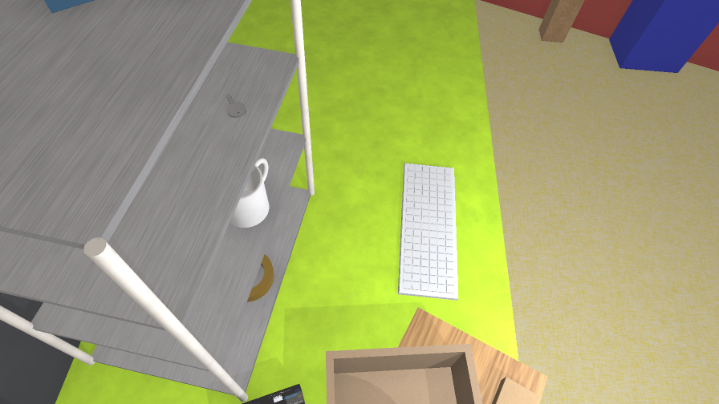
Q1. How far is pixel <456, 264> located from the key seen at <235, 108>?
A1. around 592 mm

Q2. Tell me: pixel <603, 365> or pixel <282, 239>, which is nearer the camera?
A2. pixel <282, 239>

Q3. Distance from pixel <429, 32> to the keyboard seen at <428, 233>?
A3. around 780 mm

